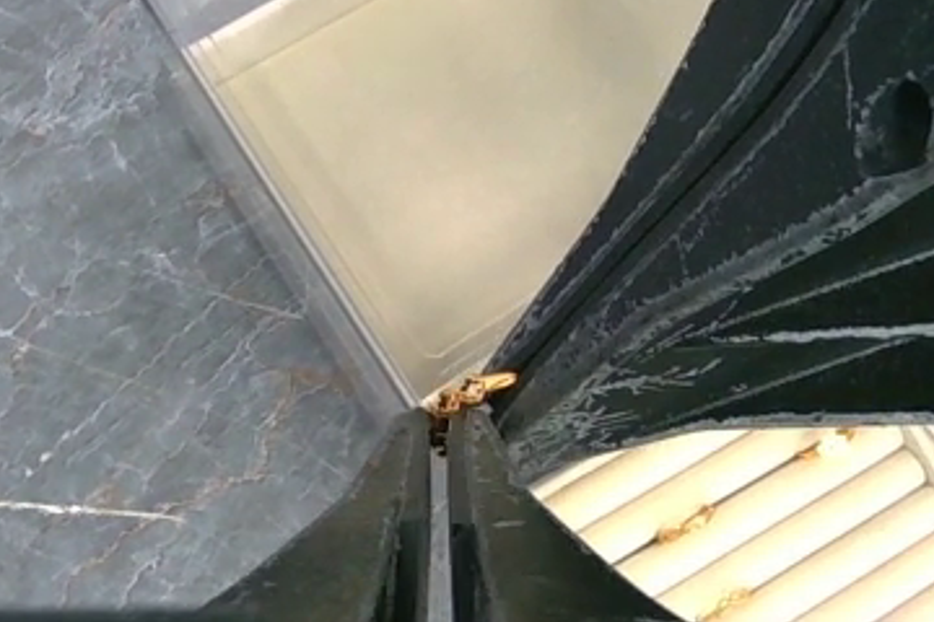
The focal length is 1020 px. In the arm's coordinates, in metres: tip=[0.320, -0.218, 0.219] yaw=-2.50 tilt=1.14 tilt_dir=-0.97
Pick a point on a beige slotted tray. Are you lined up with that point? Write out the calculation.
Beige slotted tray: pixel (802, 527)
Going straight down, the gripper lands at: (439, 436)
Gap right in the picture: about 0.143 m
Gap up in the picture: about -0.003 m
Picture right, in the arm's axes = (cos(yaw), sin(yaw)) = (cos(-2.50), sin(-2.50)) = (-0.801, -0.598)
Picture up, in the arm's axes = (-sin(yaw), cos(yaw)) = (0.598, -0.801)
Move = gap right * picture right + gap up * picture up = 0.143 * (-0.801, -0.598) + (-0.003) * (0.598, -0.801) = (-0.116, -0.083) m
Goal = tip + move = (0.320, -0.218) + (-0.116, -0.083) = (0.204, -0.301) m
Length of the move = sqrt((-0.116)^2 + (-0.083)^2) = 0.143 m
Lined up (within 0.02 m)? 0.143 >= 0.02, so no
